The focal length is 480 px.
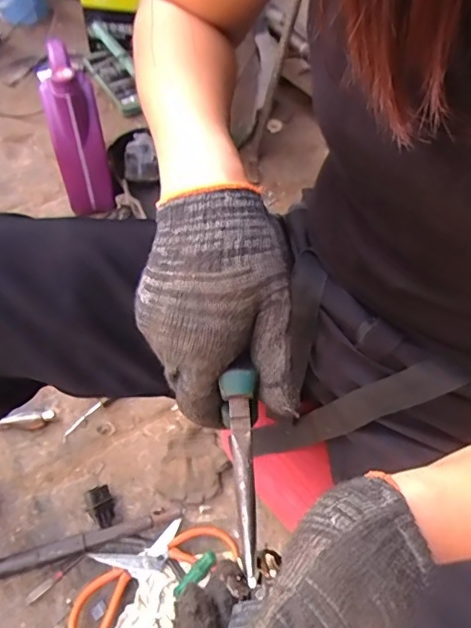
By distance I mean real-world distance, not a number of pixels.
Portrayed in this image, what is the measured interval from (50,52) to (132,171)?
26.2cm

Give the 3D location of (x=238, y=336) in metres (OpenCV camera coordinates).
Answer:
(0.001, 0.012, 0.249)

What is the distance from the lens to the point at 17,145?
1.08m

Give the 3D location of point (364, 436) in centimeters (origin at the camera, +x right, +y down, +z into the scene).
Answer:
(12.1, 11.5, 45.6)

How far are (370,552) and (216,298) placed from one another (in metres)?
0.13

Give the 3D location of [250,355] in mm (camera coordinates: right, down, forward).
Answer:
(8, 23, 263)

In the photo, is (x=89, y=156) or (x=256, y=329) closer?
(x=256, y=329)

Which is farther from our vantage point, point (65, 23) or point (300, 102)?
point (65, 23)

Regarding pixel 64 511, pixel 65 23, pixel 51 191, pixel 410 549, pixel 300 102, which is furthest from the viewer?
pixel 65 23

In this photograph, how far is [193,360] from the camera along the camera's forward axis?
248 mm

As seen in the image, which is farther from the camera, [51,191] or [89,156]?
[51,191]

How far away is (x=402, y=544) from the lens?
0.19 meters

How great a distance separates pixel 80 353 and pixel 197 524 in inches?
16.43

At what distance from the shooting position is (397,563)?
188 millimetres

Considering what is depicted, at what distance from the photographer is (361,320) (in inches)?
15.66

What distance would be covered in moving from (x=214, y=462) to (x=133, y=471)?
4.85 inches

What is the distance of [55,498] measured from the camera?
0.68m

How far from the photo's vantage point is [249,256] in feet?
0.82

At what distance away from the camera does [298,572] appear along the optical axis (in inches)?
7.04

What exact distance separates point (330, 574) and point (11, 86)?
1.37 metres

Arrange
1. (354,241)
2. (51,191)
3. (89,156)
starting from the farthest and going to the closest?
(51,191) → (89,156) → (354,241)

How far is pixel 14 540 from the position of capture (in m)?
0.65

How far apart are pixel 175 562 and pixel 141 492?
10.8cm
